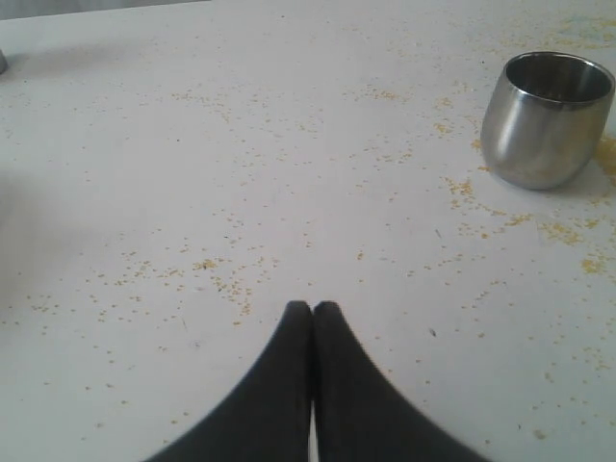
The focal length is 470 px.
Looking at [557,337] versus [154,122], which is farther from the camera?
[154,122]

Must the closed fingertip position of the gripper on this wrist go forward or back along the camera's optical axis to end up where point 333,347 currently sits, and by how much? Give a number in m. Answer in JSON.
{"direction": "back", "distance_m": 0.029}

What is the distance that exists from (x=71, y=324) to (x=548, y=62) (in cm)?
35.0

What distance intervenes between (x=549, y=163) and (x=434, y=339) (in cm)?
14.6

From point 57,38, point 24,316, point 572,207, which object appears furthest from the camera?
point 57,38

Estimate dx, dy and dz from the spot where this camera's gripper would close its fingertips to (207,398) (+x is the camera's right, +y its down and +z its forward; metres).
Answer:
(-0.052, 0.063, 0.121)

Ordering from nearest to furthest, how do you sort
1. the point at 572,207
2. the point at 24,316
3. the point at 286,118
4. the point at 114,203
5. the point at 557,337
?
the point at 557,337
the point at 24,316
the point at 572,207
the point at 114,203
the point at 286,118

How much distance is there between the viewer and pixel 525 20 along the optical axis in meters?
0.544

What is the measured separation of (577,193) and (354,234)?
0.163 meters

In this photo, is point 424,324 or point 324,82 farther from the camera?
point 324,82

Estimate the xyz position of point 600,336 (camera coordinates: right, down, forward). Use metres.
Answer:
(0.156, 0.067, 0.255)

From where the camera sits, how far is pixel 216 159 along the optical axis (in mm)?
391

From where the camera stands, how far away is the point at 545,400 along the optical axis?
230 mm

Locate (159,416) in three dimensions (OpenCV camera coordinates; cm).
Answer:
(-7.2, 10.1, 23.5)

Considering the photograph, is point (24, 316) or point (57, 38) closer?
point (24, 316)

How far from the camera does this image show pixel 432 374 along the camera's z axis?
0.242 meters

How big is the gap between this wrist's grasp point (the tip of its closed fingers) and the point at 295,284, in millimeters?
171

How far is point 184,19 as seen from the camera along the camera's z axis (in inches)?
24.09

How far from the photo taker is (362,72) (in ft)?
1.583

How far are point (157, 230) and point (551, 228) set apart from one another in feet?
0.874

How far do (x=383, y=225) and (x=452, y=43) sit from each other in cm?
28.7

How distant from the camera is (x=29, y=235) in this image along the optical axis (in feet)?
1.101

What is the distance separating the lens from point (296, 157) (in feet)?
1.270

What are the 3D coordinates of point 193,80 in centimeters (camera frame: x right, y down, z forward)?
(-11.7, -13.5, 49.5)

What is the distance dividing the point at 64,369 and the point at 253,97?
292mm

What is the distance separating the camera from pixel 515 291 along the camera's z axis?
0.279m

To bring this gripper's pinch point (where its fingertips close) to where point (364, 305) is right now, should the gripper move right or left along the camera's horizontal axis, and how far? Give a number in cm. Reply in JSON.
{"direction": "right", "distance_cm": 3.2}
